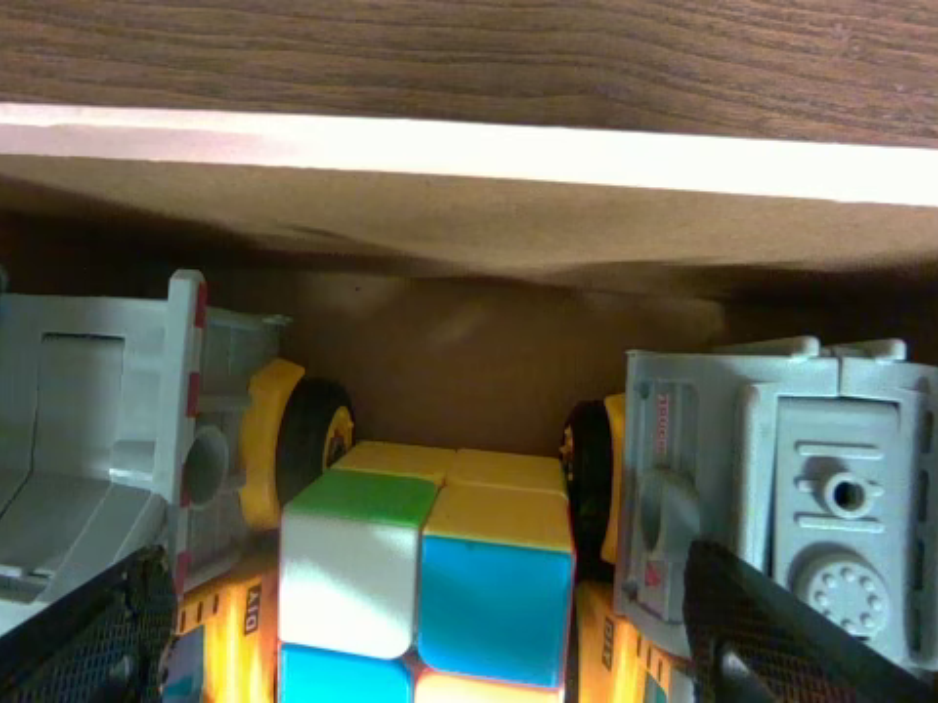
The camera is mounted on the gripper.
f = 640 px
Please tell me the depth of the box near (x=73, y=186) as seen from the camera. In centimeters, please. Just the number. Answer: 9.1
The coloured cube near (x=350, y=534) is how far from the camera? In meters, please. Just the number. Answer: 0.109
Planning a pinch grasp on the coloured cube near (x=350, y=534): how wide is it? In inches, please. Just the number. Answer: 0.9
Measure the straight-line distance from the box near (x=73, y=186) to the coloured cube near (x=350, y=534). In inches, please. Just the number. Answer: 2.7
